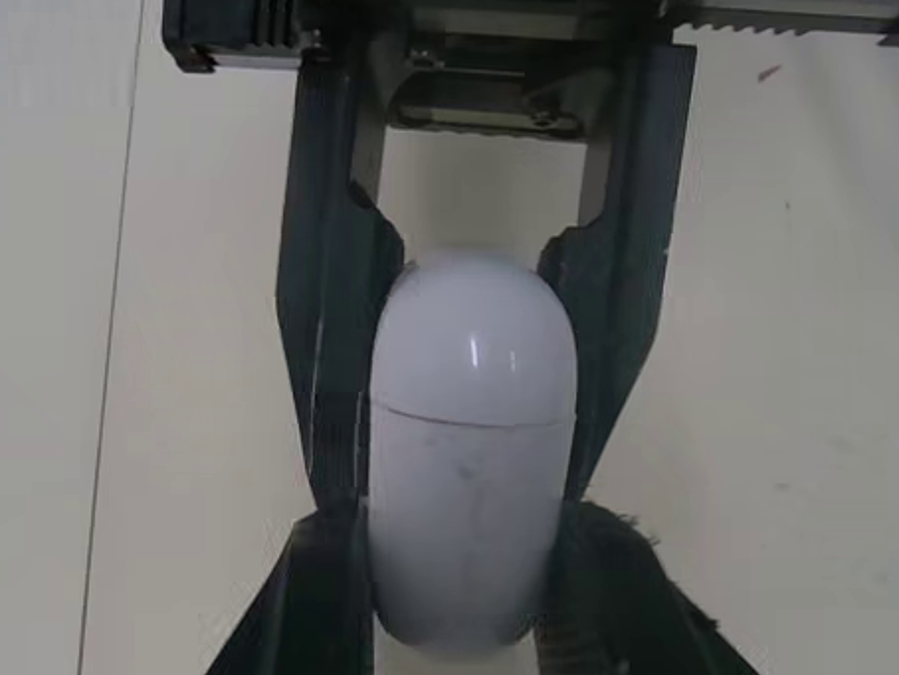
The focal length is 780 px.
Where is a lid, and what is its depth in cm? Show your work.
Pixel: (472, 331)
Endpoints: (377, 338), (571, 338)
Size in pixels = 571 − 377 = 194 px
Actual size ≈ 2.0 cm
Depth = focal length × actual size ÷ size in pixels = 780 × 2.0 ÷ 194 = 8.0 cm
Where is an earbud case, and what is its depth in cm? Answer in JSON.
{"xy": [468, 456], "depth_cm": 7.5}
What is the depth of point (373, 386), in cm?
7.9
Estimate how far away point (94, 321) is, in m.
0.29
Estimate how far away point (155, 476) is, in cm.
26.3
